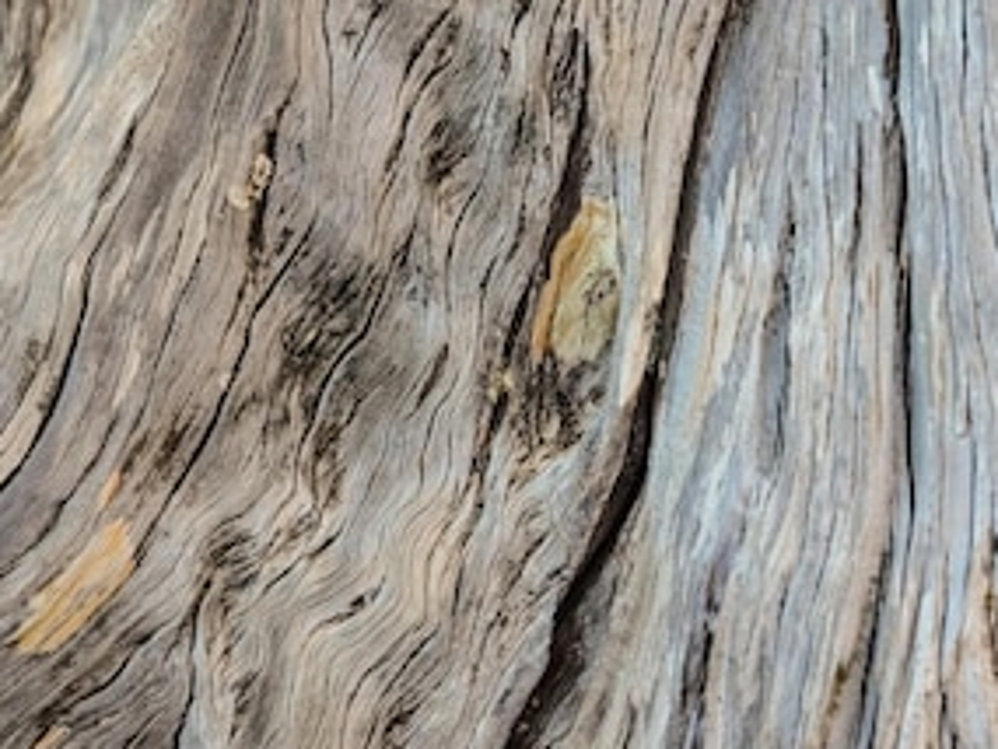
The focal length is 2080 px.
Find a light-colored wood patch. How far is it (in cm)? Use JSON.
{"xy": [579, 288], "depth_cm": 52.8}
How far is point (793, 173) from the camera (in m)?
0.489
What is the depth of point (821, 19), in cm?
48.9
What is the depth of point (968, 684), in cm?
45.1
